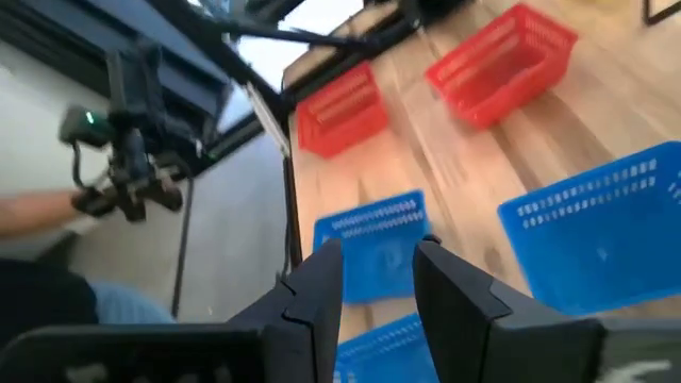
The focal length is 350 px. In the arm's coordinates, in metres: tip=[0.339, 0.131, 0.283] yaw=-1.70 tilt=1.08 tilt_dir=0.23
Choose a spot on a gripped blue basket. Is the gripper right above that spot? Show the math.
Gripped blue basket: pixel (592, 227)
Spot straight below the gripper: (535, 369)
Gap right in the picture ≈ 0.086 m
Gap up in the picture ≈ 0.119 m
Picture right, in the arm's axes = (cos(yaw), sin(yaw)) = (cos(-1.70), sin(-1.70)) = (-0.129, -0.992)
Picture up, in the arm's axes = (-sin(yaw), cos(yaw)) = (0.992, -0.129)
Move = gap right × picture right + gap up × picture up = 0.086 × (-0.129, -0.992) + 0.119 × (0.992, -0.129) = (0.107, -0.101) m
New position = tip + move = (0.339, 0.131) + (0.107, -0.101) = (0.446, 0.030) m
Distance to move = √(0.107² + (-0.101)²) = 0.147 m
Lined up (within 0.02 m)? 0.147 ≥ 0.02, so no
